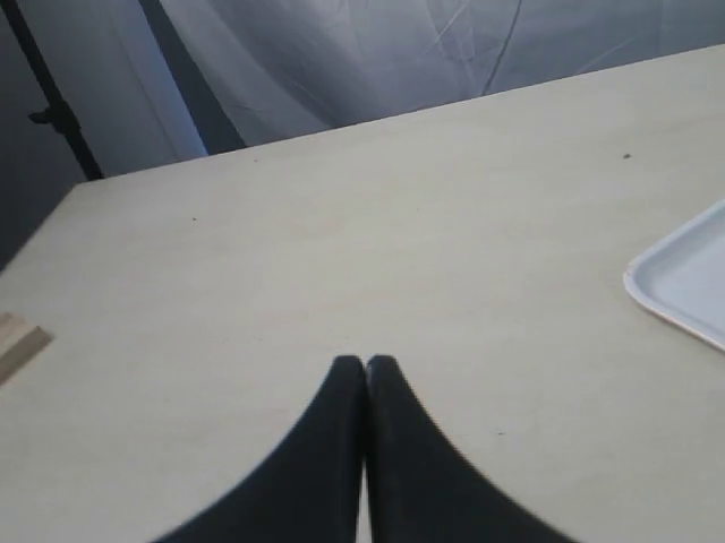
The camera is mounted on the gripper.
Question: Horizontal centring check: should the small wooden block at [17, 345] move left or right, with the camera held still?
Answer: Right

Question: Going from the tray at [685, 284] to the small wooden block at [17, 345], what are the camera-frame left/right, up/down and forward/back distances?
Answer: Left 453 mm, then down 52 mm, then forward 86 mm

